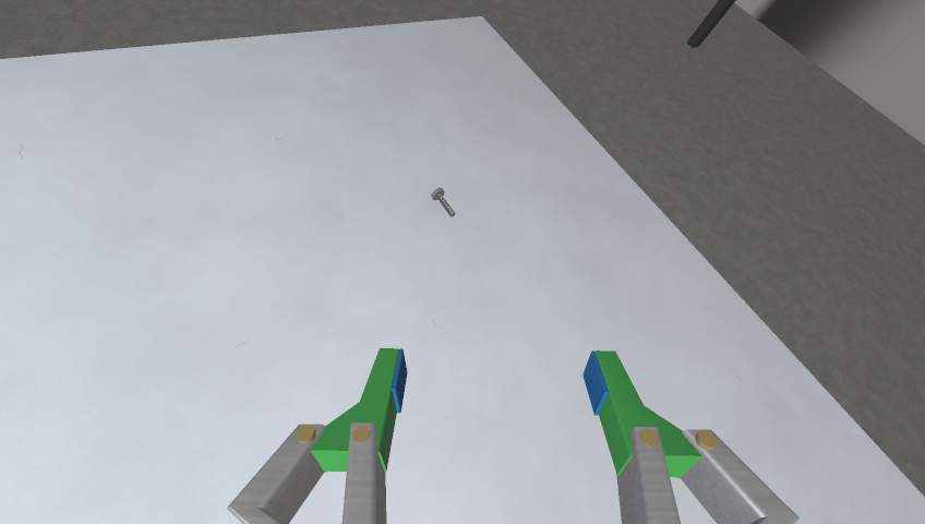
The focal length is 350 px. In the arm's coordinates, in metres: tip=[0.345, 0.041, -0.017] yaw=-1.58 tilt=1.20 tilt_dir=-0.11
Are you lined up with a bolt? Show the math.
Bolt: at (442, 200)
Going straight down, the gripper lands at: (454, 392)
Error right in the picture ≈ -0.012 m
Error up in the picture ≈ 0.121 m
Picture right, in the arm's axes = (cos(yaw), sin(yaw)) = (cos(-1.58), sin(-1.58)) = (-0.009, -1.000)
Picture up, in the arm's axes = (-sin(yaw), cos(yaw)) = (1.000, -0.009)
Move = error right × picture right + error up × picture up = -0.012 × (-0.009, -1.000) + 0.121 × (1.000, -0.009) = (0.121, 0.011) m
Target = tip + move = (0.345, 0.041) + (0.121, 0.011) = (0.466, 0.052) m
Length of the move = √(0.121² + 0.011²) = 0.121 m
Lined up (within 0.02 m)? 0.121 ≥ 0.02, so no
